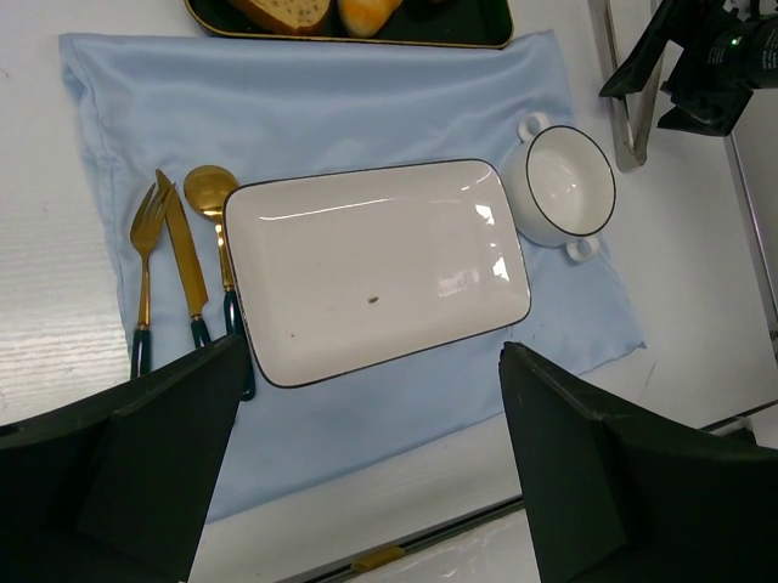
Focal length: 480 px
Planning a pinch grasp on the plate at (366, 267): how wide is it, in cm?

15.4 centimeters

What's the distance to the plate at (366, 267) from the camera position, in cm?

39.3 centimeters

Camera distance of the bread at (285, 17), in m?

0.383 meters

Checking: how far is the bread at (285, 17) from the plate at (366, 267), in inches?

8.4 inches

